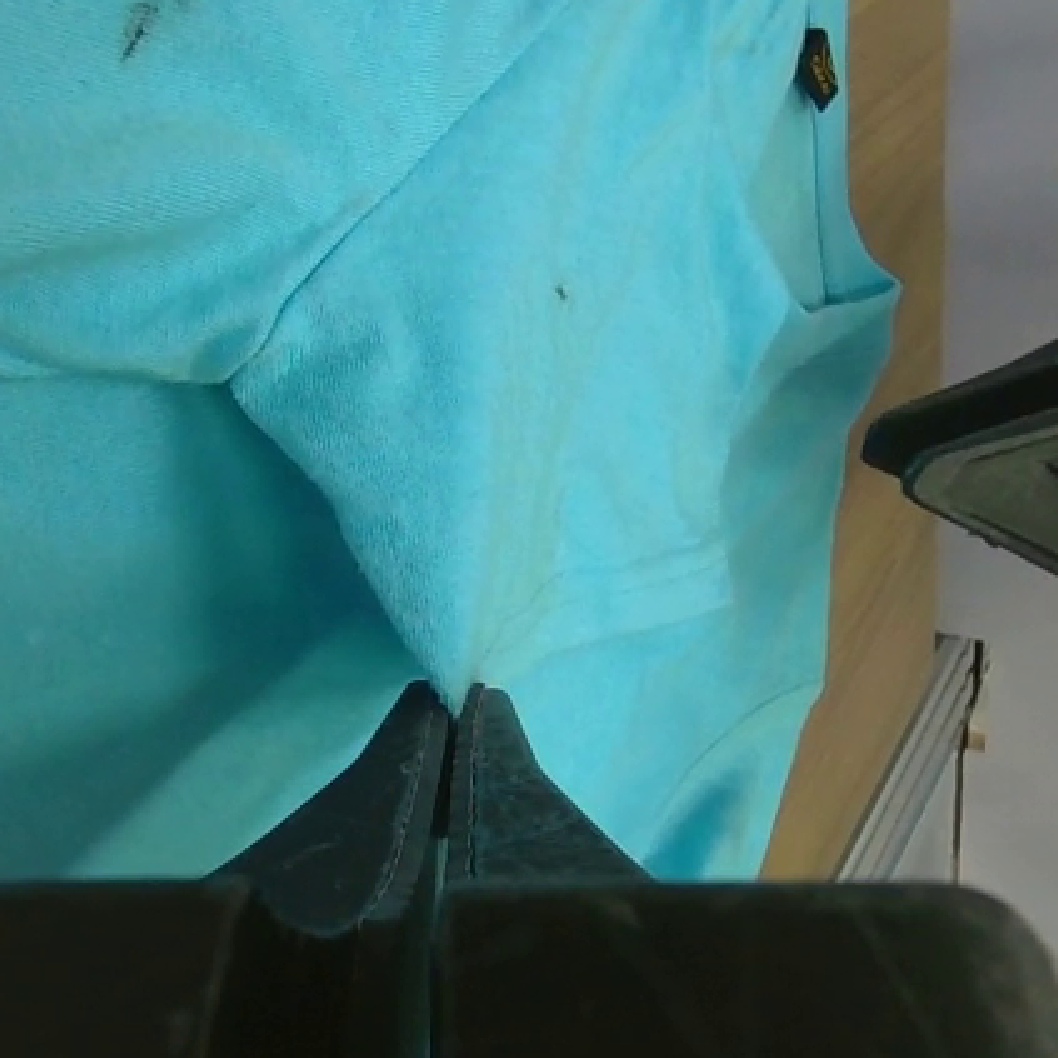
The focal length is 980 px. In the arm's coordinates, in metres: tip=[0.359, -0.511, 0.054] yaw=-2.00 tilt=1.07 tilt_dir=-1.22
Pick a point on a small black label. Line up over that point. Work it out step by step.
Small black label: pixel (816, 71)
Going straight down, the gripper lands at: (331, 670)
Offset right in the image: about 0.178 m
Offset up in the image: about 0.130 m
Image right, in the arm's axes = (cos(yaw), sin(yaw)) = (cos(-2.00), sin(-2.00)) = (-0.416, -0.909)
Image up, in the arm's axes = (-sin(yaw), cos(yaw)) = (0.909, -0.416)
Move = offset right * image right + offset up * image up = 0.178 * (-0.416, -0.909) + 0.130 * (0.909, -0.416) = (0.044, -0.216) m
Goal = tip + move = (0.359, -0.511) + (0.044, -0.216) = (0.403, -0.727) m
Distance to move = sqrt(0.044^2 + (-0.216)^2) = 0.220 m
Lined up to begin with (within 0.02 m)? 0.220 >= 0.02, so no
